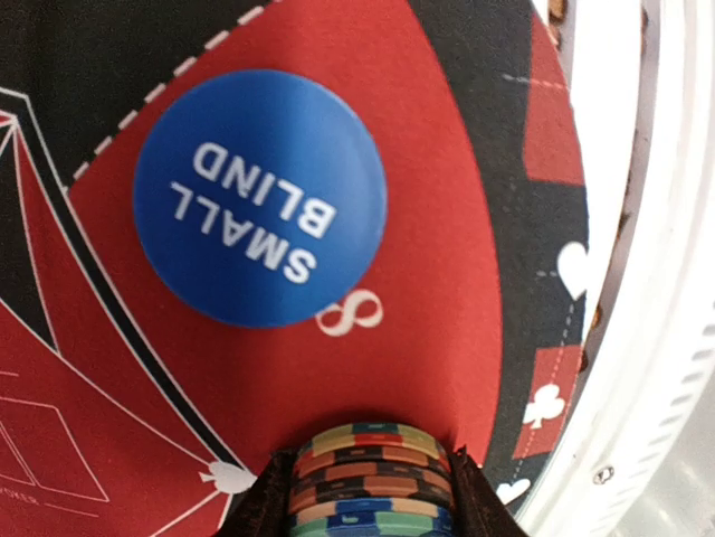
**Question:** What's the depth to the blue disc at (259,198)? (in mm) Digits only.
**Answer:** 64

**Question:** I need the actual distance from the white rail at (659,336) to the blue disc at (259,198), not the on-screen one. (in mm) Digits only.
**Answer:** 123

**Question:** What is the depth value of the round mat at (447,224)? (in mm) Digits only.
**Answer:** 73

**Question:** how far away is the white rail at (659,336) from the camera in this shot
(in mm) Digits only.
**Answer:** 96

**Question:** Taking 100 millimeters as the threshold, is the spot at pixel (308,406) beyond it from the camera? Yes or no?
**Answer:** no

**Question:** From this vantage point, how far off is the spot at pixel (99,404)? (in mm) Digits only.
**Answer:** 80

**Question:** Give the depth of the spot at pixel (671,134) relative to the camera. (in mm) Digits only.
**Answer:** 73

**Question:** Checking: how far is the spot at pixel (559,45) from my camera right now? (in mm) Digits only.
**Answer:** 64

